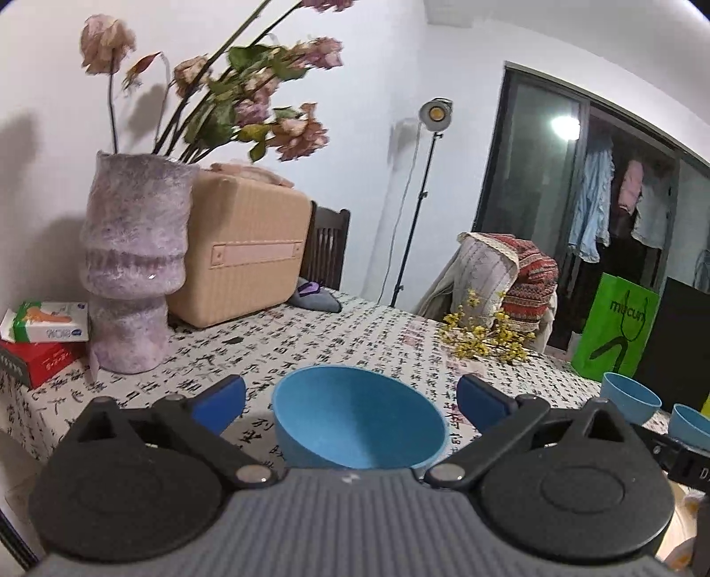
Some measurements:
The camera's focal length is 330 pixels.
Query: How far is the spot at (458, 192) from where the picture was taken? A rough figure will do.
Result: 206 centimeters
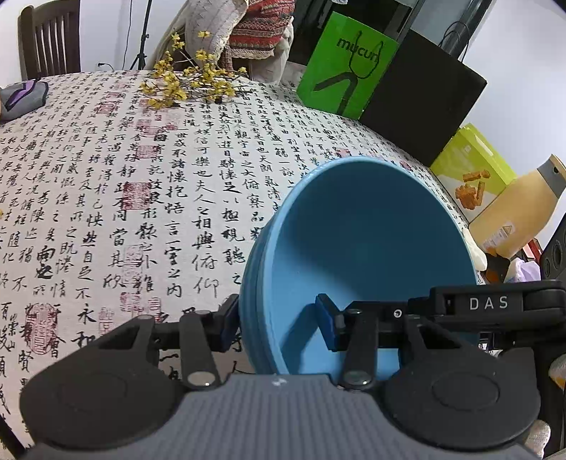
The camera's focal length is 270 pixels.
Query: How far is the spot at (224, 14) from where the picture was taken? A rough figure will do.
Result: 77 centimeters
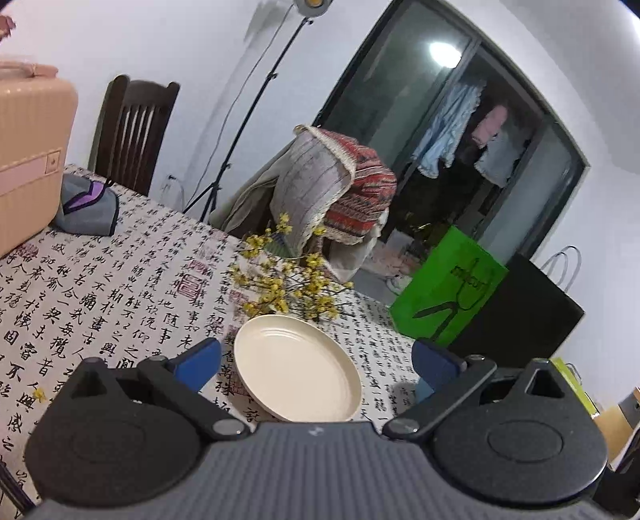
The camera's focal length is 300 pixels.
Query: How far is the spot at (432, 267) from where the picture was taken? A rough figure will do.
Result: 70 centimeters
